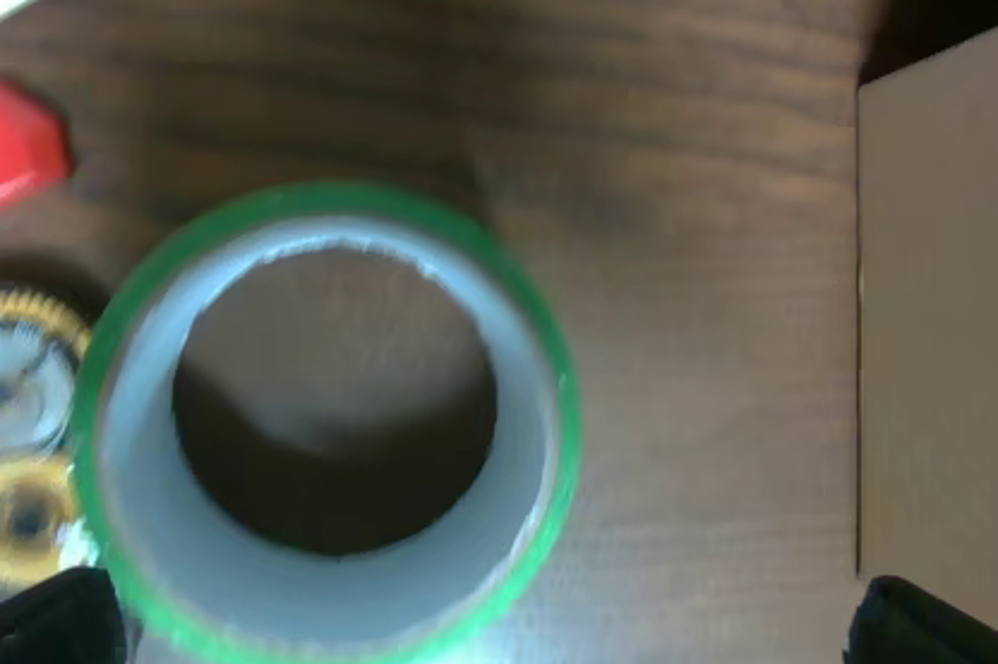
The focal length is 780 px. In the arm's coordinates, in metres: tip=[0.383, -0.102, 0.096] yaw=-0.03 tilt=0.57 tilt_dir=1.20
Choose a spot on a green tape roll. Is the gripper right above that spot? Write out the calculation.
Green tape roll: at (296, 617)
Spot straight below the gripper: (396, 508)
Error right in the picture ≈ -0.023 m
Error up in the picture ≈ -0.012 m
Picture right, in the arm's axes = (cos(yaw), sin(yaw)) = (cos(-0.03), sin(-0.03)) = (1.000, -0.030)
Picture up, in the arm's axes = (-sin(yaw), cos(yaw)) = (0.030, 1.000)
Move = error right × picture right + error up × picture up = -0.023 × (1.000, -0.030) + (-0.012) × (0.030, 1.000) = (-0.023, -0.011) m
Goal = tip + move = (0.383, -0.102) + (-0.023, -0.011) = (0.360, -0.113) m
Distance to move = √((-0.023)² + (-0.011)²) = 0.025 m
Lined up (within 0.02 m)? 0.025 ≥ 0.02, so no
